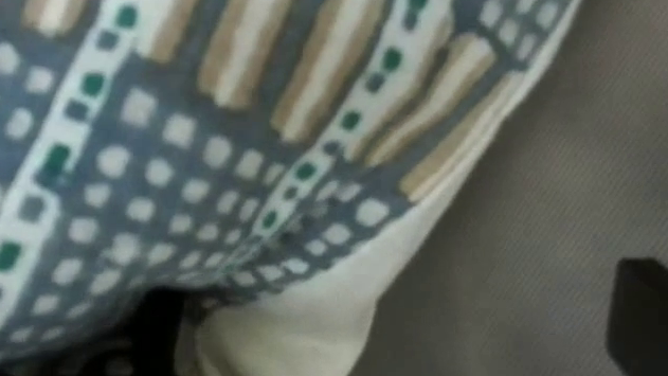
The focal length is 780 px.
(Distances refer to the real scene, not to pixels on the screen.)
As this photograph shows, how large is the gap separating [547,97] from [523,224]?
5.0 centimetres

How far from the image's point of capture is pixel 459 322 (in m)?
0.334

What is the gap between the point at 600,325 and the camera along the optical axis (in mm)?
300

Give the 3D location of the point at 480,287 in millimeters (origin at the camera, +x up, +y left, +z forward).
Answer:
(-41, -60, 328)

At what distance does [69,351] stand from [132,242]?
0.91 inches

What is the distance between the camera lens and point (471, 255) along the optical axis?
330 mm

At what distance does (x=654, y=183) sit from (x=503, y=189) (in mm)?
56

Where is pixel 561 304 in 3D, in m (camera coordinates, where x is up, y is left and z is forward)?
(-0.045, -0.087, 0.309)

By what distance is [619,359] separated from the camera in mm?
163

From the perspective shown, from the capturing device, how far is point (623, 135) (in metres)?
0.296

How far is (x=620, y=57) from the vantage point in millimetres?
296

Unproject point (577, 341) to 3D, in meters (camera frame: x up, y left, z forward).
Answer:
(-0.058, -0.091, 0.305)

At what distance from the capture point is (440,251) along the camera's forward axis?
13.30 inches

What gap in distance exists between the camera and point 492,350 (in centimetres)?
32.5

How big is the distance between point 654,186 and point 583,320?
0.056 m

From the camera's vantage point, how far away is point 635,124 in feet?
0.963
